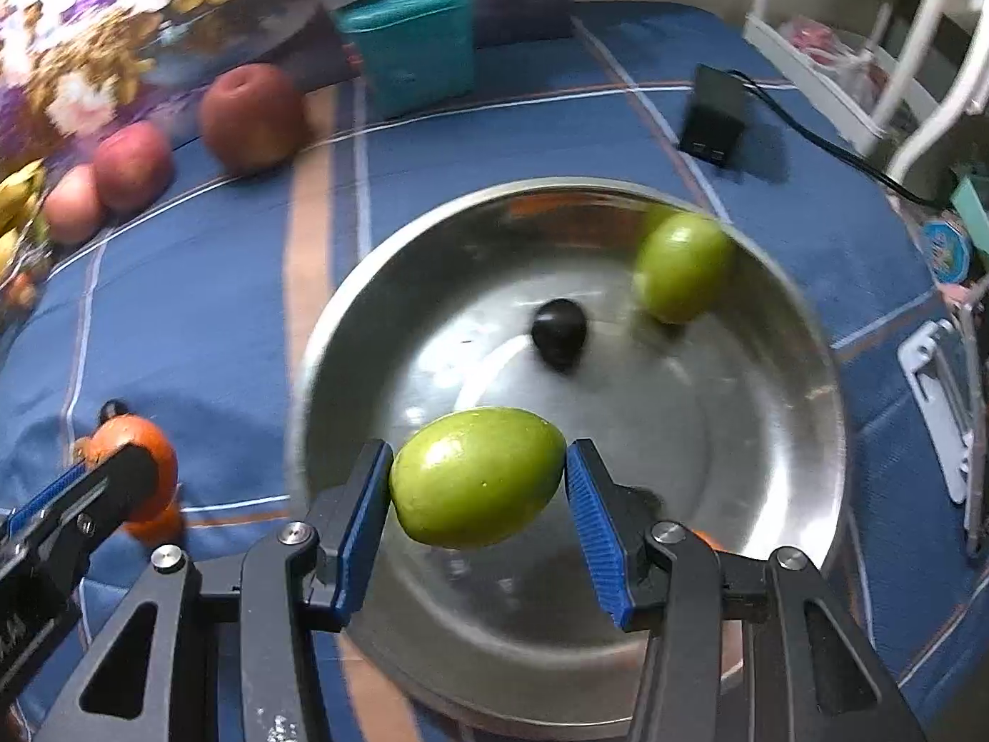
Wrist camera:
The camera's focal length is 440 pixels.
Which of the green fruit at pixel 475,473 or the steel bowl is the shorter distance from the camera?
Answer:
The green fruit.
Can you estimate how wide the green fruit at pixel 475,473 actually is?
Answer:
Roughly 4.8 cm.
Tell me how far it is between the green fruit at pixel 475,473 and the steel bowl at pixel 720,415.
Answer:
Roughly 13.5 cm.
